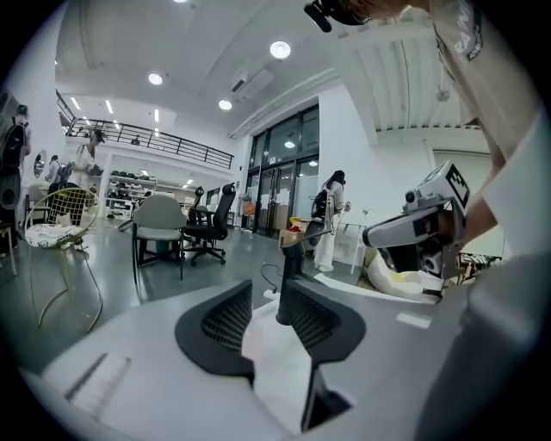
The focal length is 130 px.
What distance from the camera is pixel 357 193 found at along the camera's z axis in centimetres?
233.2

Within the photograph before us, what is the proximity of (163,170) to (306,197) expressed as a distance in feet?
19.799

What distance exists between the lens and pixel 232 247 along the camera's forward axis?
2581mm

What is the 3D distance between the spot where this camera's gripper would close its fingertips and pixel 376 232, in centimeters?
11.5

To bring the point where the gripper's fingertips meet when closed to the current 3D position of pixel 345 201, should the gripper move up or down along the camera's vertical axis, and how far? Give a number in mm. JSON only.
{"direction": "up", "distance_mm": 419}

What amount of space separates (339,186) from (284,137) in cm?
364.0

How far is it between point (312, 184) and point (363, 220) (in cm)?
184.3

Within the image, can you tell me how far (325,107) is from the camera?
2.807 meters

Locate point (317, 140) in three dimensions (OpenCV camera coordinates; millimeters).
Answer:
(1283, -2351, 3479)

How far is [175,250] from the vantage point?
1.590 meters

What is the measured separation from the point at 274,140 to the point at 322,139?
8.095ft

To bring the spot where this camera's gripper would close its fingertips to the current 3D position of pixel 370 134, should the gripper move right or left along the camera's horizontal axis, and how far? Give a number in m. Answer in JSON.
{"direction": "right", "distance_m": 1.754}

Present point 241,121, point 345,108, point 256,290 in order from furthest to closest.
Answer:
point 241,121 > point 345,108 > point 256,290

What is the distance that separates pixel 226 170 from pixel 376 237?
21.476ft

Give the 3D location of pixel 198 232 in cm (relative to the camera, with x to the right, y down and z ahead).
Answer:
(-97.1, 18.4, 151.3)

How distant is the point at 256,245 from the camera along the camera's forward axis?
3123 mm

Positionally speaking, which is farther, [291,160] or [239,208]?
[239,208]

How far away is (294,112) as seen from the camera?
3.898 m

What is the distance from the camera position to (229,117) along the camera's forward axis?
194.26 inches

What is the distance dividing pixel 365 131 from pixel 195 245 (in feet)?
12.160

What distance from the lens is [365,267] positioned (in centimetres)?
200.9

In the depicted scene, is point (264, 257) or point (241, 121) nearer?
point (264, 257)

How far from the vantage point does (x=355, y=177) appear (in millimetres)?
2359

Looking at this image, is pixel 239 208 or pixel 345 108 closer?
pixel 345 108

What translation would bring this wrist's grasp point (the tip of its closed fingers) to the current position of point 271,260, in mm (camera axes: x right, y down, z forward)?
(-59, 649, 1998)

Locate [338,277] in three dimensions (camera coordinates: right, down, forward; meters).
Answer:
(0.890, 0.824, 1.609)

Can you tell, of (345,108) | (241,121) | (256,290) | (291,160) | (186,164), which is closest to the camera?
(256,290)
